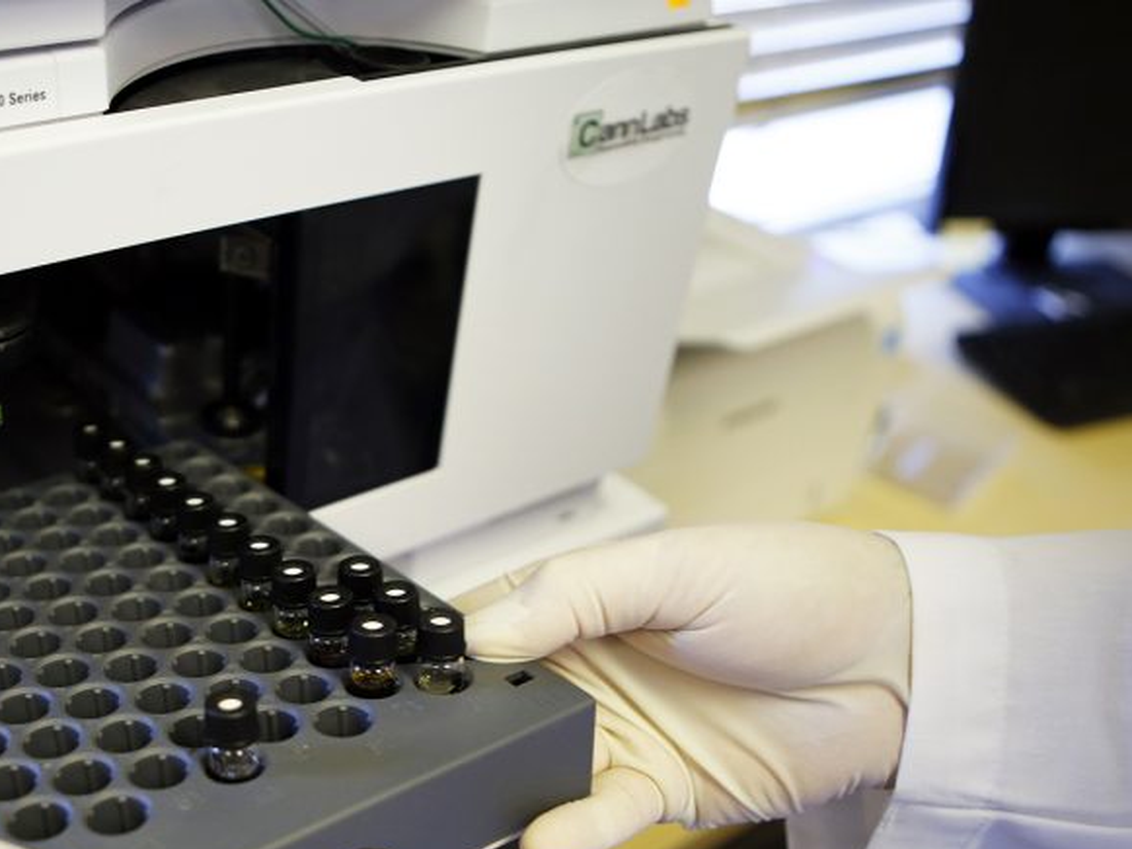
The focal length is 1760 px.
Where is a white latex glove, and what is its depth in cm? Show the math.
Location: (716, 672)
Opposite edges: (480, 657), (906, 649)
Size in the image = √((906 - 480)² + (657 - 649)²) = 426 px
True size ≈ 11.1 cm
Depth = focal length · true size / size in the image = 1760 · 11.1 / 426 = 45.9 cm
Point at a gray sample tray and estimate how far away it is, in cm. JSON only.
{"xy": [115, 700], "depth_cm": 36.6}
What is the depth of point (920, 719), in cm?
45.3
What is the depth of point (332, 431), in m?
0.449
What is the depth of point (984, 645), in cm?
45.3
